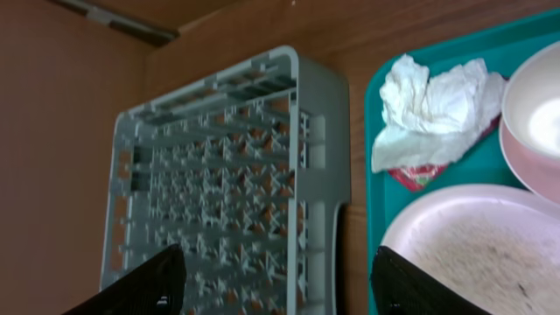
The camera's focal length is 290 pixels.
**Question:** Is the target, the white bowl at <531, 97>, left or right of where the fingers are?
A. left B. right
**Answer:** B

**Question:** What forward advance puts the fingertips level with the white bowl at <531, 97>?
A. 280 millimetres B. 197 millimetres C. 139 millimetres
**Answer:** C

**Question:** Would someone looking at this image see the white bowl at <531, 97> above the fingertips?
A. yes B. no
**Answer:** A

